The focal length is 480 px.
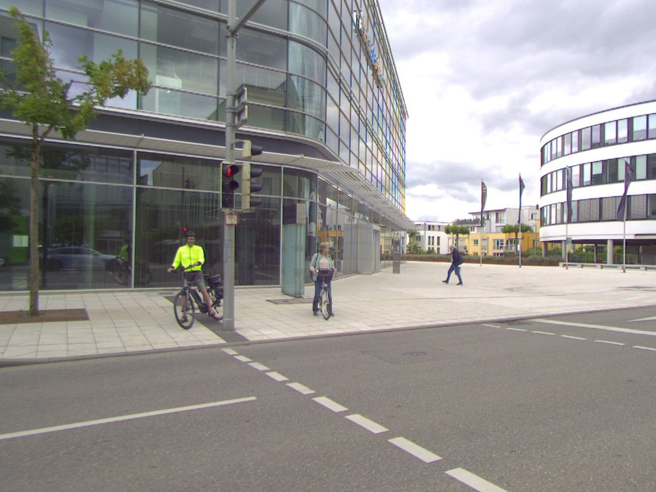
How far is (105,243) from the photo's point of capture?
14.6m

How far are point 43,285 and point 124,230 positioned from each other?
2555 millimetres

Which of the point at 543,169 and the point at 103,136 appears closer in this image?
the point at 103,136

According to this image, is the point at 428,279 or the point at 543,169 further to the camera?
the point at 543,169

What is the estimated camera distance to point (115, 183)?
14.8m

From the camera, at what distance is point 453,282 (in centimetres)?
2162

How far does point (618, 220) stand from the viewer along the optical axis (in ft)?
152

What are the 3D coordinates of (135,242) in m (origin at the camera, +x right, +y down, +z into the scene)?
(-5.85, -0.10, 14.94)

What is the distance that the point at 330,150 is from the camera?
20.0 m

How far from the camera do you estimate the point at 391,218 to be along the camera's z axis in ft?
153

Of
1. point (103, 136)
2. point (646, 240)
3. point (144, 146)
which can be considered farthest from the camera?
point (646, 240)

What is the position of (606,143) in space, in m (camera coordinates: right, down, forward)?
(28.00, -9.91, 47.42)

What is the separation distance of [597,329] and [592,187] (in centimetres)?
4566

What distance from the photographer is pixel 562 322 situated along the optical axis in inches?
417

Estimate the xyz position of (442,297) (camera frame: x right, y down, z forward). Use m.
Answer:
(3.56, 1.53, 14.91)

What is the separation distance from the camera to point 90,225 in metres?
14.4

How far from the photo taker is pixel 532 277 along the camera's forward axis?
2626 cm

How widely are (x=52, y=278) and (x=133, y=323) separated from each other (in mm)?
5841

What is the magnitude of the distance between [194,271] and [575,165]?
169ft

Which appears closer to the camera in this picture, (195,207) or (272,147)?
(195,207)

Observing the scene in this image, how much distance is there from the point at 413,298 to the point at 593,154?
43.6m

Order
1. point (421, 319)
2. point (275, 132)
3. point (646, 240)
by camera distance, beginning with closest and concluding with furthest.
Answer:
1. point (421, 319)
2. point (275, 132)
3. point (646, 240)

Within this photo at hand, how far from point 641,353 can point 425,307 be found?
6042 mm
